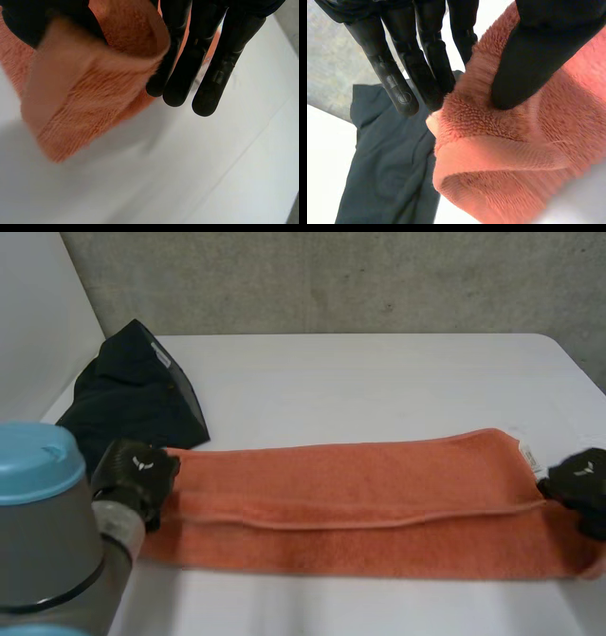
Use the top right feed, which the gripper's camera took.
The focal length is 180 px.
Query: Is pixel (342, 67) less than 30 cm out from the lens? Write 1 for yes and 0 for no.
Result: 0
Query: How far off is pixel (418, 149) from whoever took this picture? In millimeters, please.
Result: It's about 282 mm away.
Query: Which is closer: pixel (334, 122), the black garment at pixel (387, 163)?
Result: Looks like the black garment at pixel (387, 163).
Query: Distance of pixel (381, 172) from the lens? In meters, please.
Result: 0.277 m or so.
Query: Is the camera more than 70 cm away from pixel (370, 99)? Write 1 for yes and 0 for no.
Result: 0
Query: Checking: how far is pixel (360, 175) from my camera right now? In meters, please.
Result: Around 0.275 m.
